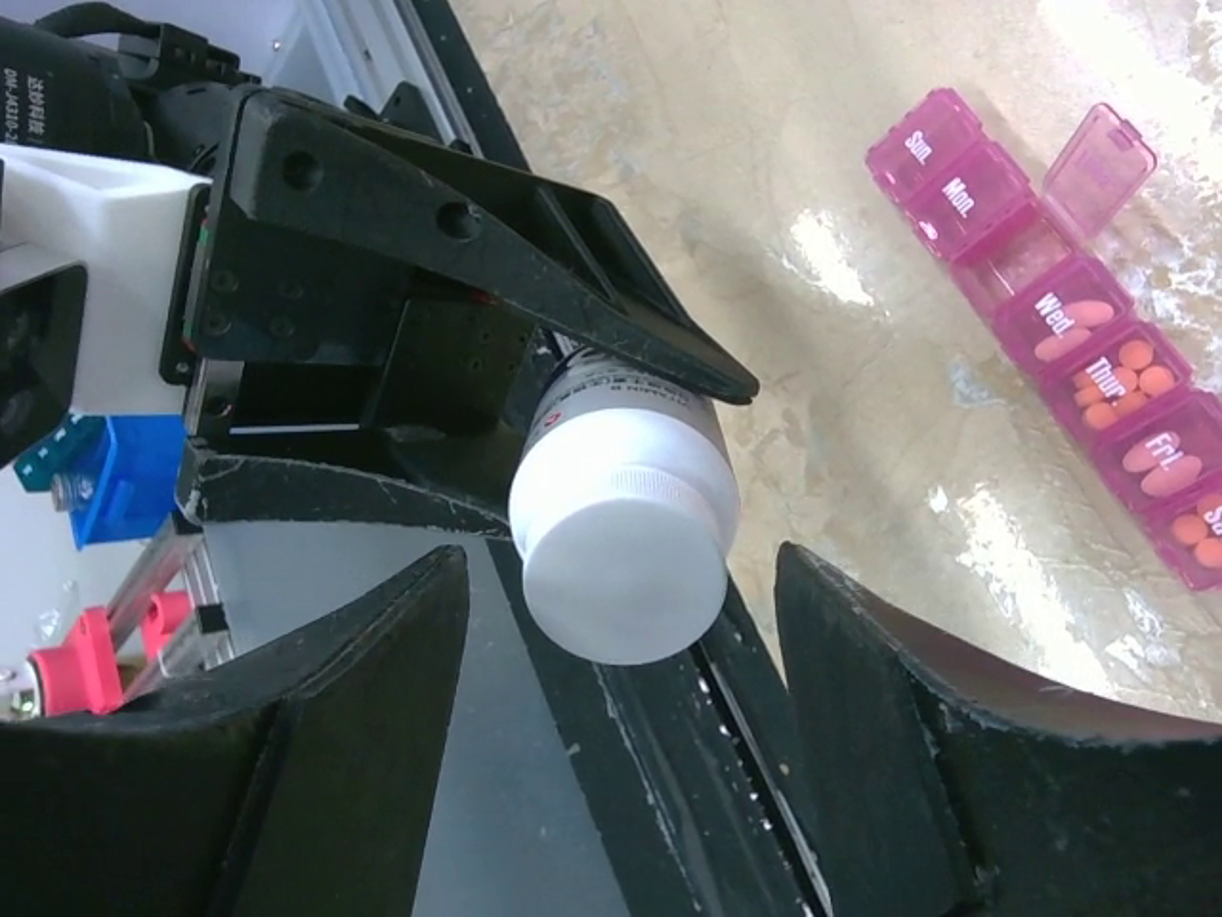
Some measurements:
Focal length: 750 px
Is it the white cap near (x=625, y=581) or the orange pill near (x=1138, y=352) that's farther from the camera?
My answer is the orange pill.

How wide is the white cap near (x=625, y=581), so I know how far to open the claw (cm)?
Approximately 3.9 cm.

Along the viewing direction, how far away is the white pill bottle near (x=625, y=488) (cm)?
It's 13.9 cm away.

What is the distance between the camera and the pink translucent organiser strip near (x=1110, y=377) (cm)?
It's roughly 25.1 cm from the lens.

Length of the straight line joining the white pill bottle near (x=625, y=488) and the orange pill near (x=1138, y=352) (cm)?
Around 20.5 cm, point to point.

